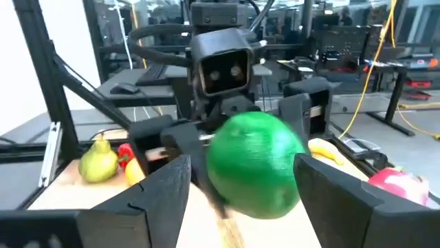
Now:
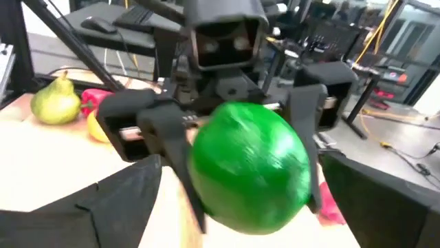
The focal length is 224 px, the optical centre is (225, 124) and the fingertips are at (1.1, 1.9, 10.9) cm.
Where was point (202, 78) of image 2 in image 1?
[209, 102]
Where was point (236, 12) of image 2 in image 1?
[228, 48]
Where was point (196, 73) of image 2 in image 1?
[204, 99]
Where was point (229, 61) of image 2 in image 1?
[229, 87]
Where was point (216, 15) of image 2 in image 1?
[215, 51]
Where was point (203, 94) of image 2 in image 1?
[211, 115]
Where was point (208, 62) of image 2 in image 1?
[213, 89]
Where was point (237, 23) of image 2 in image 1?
[230, 55]
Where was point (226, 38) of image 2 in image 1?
[224, 68]
